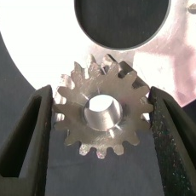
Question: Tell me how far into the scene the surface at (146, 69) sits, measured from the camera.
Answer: That's 16 centimeters.

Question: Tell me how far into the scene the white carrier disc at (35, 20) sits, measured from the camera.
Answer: That's 15 centimeters.

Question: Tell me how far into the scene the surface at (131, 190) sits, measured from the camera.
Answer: That's 19 centimeters.

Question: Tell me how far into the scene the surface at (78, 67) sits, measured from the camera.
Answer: That's 11 centimeters.

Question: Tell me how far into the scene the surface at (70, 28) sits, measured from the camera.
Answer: That's 15 centimeters.

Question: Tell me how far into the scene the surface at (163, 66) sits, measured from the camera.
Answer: That's 16 centimeters.

